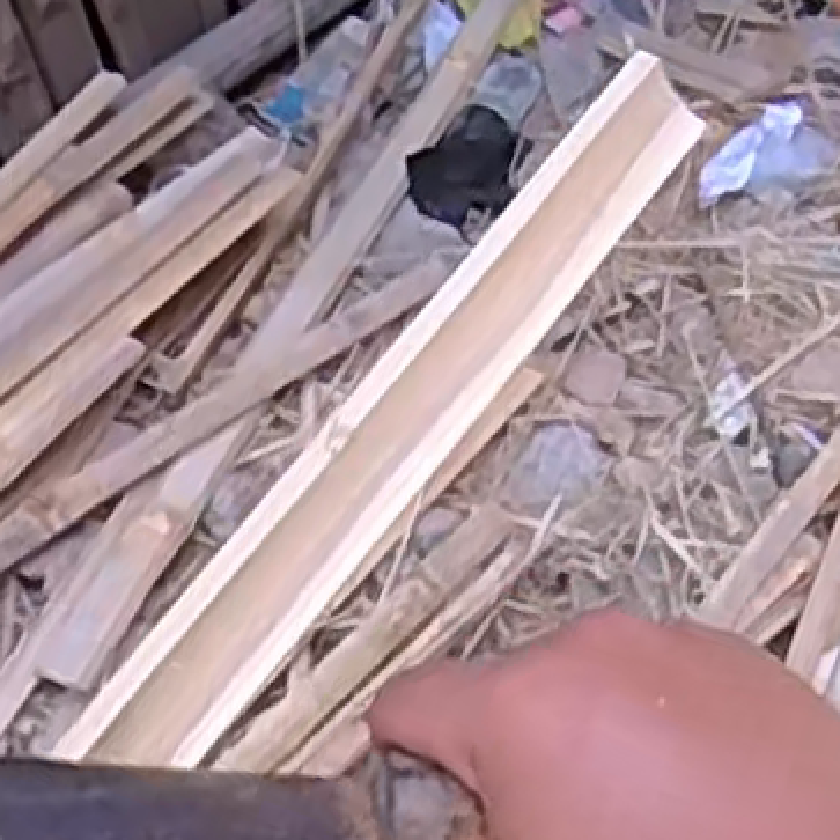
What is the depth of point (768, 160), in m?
1.13
